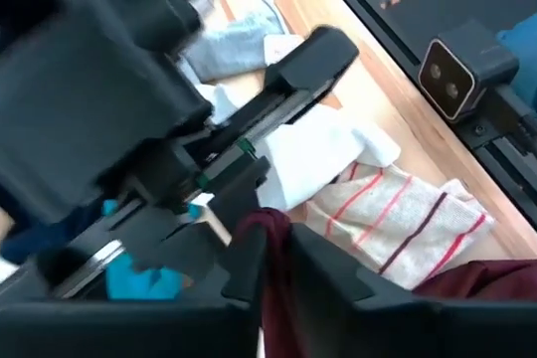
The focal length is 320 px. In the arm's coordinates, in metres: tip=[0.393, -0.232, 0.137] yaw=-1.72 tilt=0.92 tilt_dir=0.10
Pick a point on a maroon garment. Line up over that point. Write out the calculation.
Maroon garment: at (525, 279)
Going straight down, the gripper lands at: (278, 237)
Gap right in the image ≈ 0.108 m
Gap up in the image ≈ 0.001 m
Image right, in the arm's axes = (cos(yaw), sin(yaw)) = (cos(-1.72), sin(-1.72)) = (-0.149, -0.989)
Image up, in the arm's axes = (-sin(yaw), cos(yaw)) = (0.989, -0.149)
Move = gap right · image right + gap up · image up = 0.108 · (-0.149, -0.989) + 0.001 · (0.989, -0.149) = (-0.015, -0.107) m
Target = tip + move = (0.393, -0.232) + (-0.015, -0.107) = (0.378, -0.339) m
Length of the move = √((-0.015)² + (-0.107)²) = 0.108 m
Lined up before the move (within 0.02 m)? 0.108 ≥ 0.02, so no
